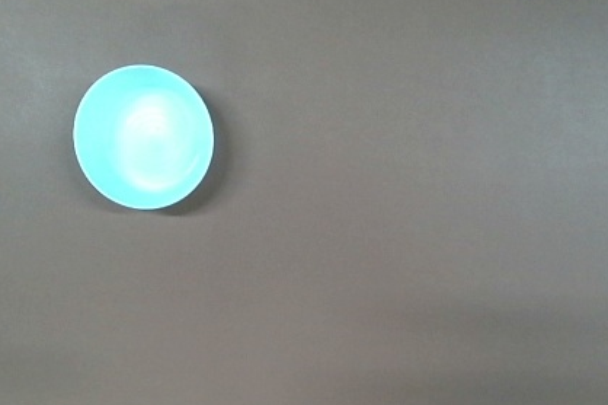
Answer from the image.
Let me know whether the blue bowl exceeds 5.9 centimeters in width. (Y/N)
Y

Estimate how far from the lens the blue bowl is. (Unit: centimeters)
50.6 centimeters

